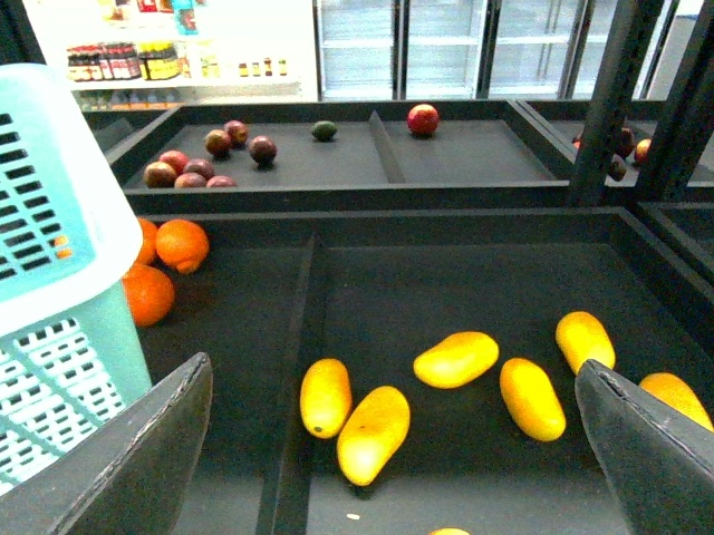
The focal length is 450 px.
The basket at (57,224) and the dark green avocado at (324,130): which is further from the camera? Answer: the dark green avocado
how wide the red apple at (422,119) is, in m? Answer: 0.11 m
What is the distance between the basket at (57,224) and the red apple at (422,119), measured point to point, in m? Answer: 1.20 m
